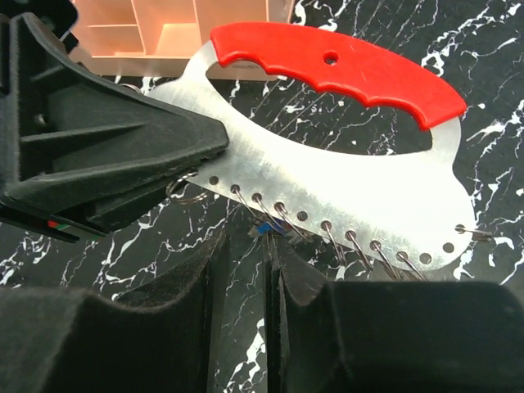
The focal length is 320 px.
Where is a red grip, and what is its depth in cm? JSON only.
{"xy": [364, 71], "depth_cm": 13.7}
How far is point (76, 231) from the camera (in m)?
0.151
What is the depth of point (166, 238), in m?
0.376
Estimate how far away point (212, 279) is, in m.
0.103
